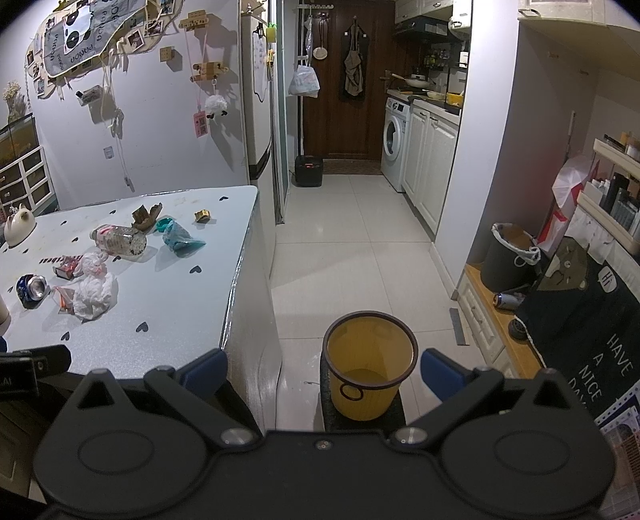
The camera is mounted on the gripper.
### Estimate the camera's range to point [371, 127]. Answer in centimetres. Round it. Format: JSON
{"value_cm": 296}

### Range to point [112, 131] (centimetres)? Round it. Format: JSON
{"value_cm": 94}

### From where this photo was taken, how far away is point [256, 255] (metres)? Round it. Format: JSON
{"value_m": 0.81}

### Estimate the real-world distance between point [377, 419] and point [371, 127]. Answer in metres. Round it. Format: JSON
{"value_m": 3.00}

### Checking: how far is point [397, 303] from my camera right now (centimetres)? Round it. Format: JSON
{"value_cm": 158}

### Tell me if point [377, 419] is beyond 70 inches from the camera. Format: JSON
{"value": false}

